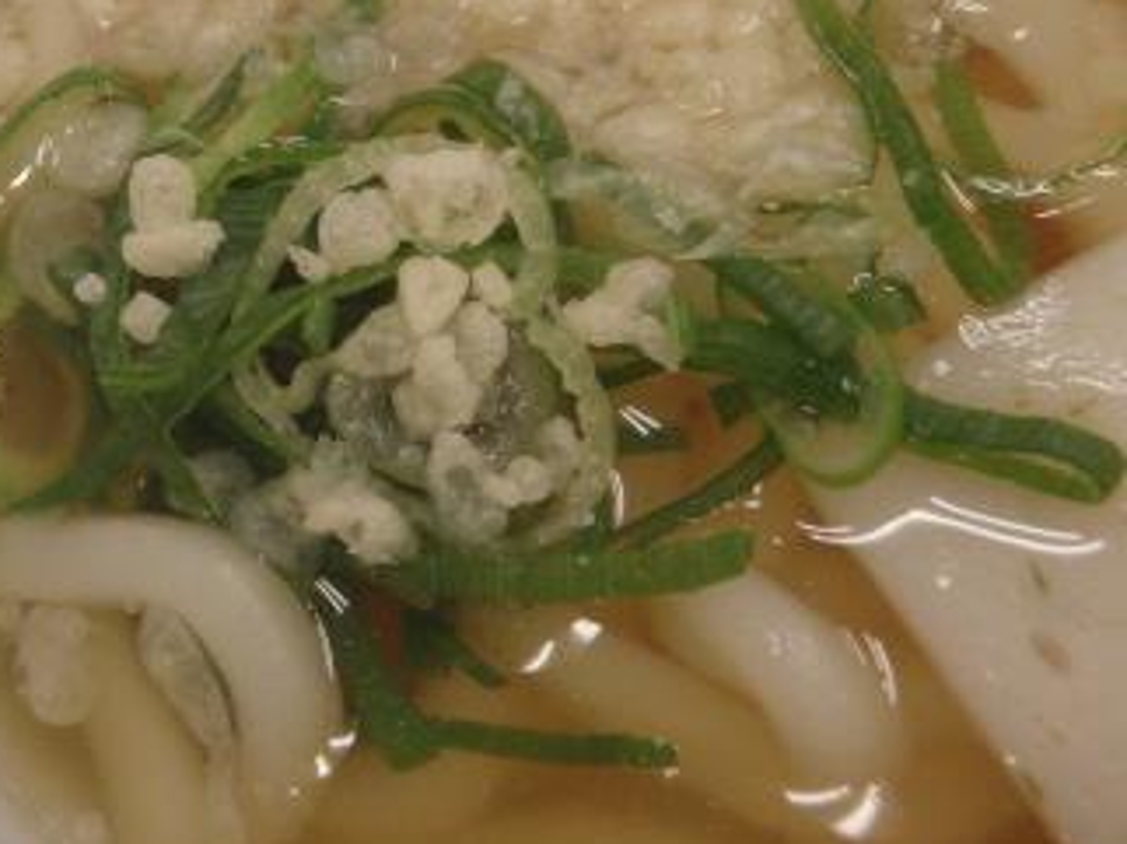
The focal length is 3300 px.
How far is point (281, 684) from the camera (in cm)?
26.8
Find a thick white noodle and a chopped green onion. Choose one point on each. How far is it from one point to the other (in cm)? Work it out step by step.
Thick white noodle: at (197, 597), depth ≈ 26.9 cm
Chopped green onion: at (565, 572), depth ≈ 26.2 cm
Gap in the image plane ≈ 2.9 cm
Depth gap = 26.9 - 26.2 = 0.7 cm
Total distance = √(gap in the image plane² + depth gap²) = √(2.9² + 0.7²) = 3.0 cm
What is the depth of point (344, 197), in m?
0.26
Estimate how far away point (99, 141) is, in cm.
28.7
